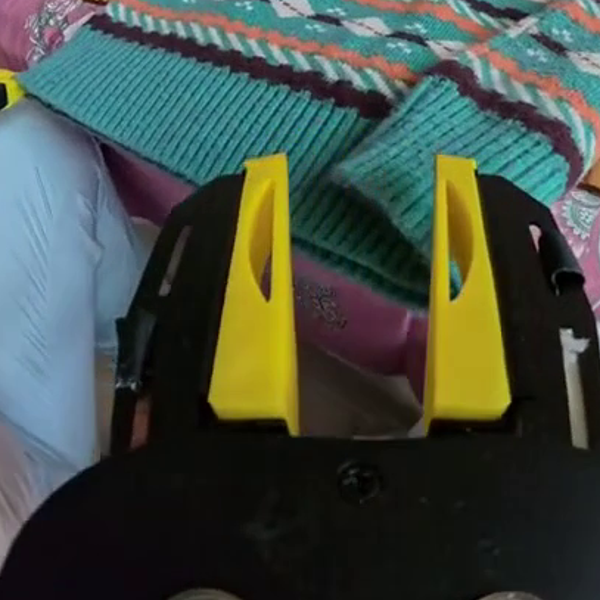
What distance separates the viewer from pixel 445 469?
2.12 inches

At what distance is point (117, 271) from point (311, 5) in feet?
1.30

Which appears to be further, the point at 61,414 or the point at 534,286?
the point at 61,414

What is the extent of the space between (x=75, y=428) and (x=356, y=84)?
424mm

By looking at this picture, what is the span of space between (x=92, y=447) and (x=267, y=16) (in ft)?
1.52

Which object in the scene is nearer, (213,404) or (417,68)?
(213,404)

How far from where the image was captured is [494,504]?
5.0 cm

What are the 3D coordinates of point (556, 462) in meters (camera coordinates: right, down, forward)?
(0.034, 0.025, 0.051)

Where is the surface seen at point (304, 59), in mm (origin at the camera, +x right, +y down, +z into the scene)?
(-1, -178, 275)

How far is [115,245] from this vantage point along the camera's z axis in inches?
19.97

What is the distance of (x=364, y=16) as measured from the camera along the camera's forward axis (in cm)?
28.8

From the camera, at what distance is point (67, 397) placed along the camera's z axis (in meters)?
0.41

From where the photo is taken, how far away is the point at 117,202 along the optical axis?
51.0cm

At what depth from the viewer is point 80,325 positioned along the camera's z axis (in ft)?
1.44

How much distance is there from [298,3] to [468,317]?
1.159ft

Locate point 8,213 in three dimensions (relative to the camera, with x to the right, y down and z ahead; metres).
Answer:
(-0.287, -0.061, 0.352)

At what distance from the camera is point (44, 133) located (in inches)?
14.96

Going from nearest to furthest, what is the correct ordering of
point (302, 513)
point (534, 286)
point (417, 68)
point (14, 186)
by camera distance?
point (302, 513), point (534, 286), point (417, 68), point (14, 186)

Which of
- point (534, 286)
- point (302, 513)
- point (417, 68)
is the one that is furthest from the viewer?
point (417, 68)

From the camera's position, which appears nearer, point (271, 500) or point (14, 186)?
point (271, 500)

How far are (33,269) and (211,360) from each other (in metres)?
0.39

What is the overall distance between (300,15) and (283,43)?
4.5cm

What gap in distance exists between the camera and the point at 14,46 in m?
0.46
